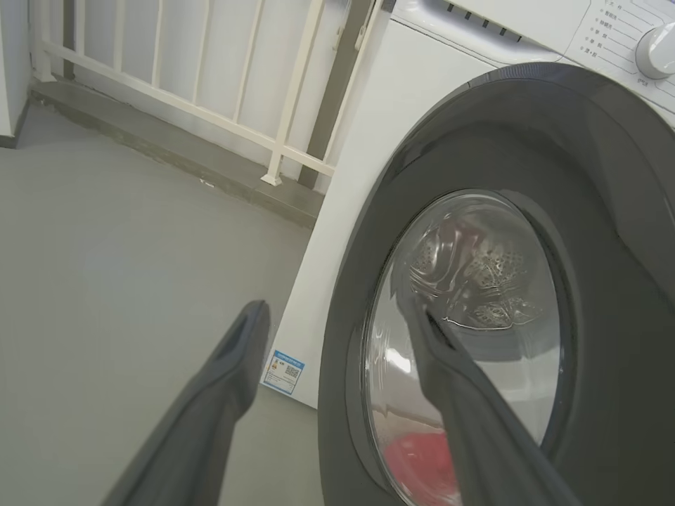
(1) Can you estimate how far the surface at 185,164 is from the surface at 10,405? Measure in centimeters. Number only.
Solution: 93.1
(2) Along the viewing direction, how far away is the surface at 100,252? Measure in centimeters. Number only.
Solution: 84.5
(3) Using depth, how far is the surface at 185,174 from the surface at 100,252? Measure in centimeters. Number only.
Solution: 53.4
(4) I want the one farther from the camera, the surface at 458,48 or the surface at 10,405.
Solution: surface at 10,405
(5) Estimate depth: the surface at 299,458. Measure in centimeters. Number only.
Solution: 62.5
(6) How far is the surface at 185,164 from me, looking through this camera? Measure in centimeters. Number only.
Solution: 126.0
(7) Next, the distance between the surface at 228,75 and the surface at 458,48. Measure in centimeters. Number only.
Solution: 102.7
